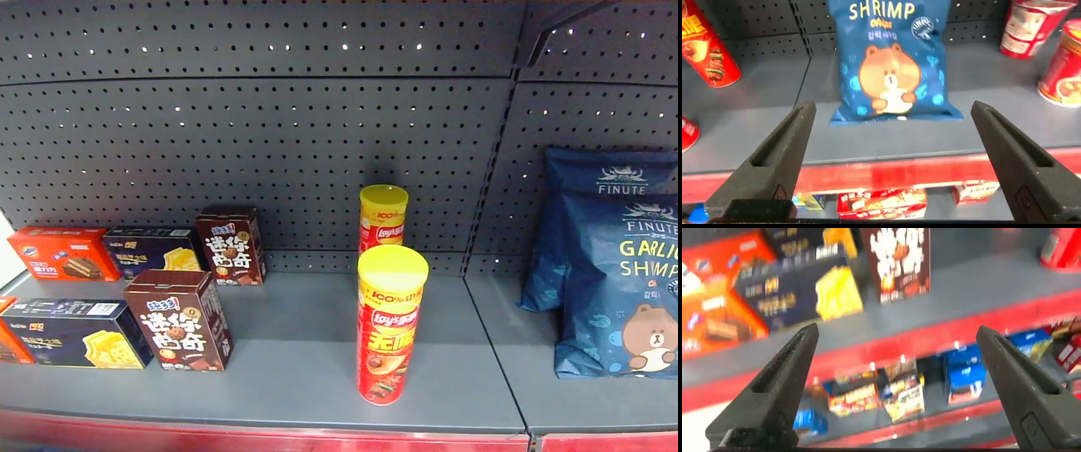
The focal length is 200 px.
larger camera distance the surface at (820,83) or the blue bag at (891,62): surface at (820,83)
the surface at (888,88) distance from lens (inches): 11
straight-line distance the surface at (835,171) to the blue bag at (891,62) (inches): 7
